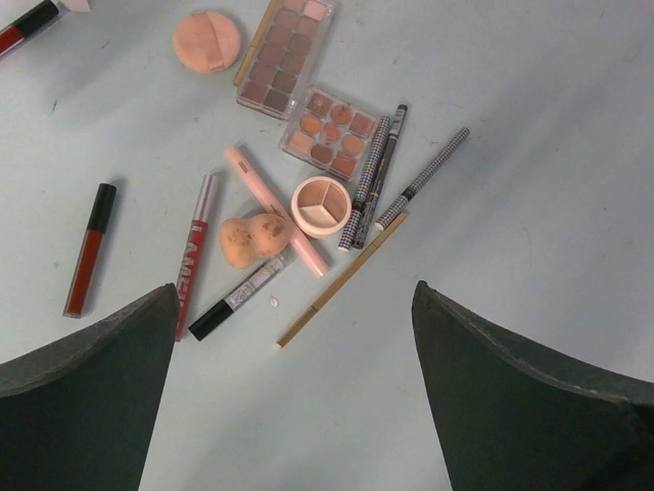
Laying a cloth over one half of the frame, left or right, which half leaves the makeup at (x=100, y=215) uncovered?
right
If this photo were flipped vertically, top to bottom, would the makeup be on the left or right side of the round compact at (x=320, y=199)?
left
